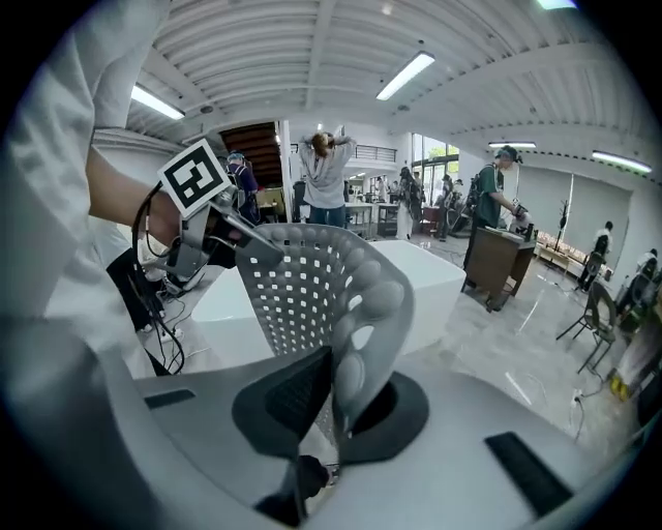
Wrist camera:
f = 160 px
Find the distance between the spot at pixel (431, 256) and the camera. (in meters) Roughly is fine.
About 1.01 meters from the camera.
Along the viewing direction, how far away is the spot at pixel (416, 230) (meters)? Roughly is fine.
I'd say 4.00 meters.
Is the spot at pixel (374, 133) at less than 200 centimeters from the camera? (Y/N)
N
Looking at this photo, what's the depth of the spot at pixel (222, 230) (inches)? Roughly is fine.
Estimated at 7 inches.
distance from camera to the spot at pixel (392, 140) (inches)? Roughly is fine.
The camera is 149 inches from the spot at pixel (392, 140).
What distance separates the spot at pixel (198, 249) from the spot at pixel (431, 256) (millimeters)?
Roughly 1219 millimeters in a straight line.
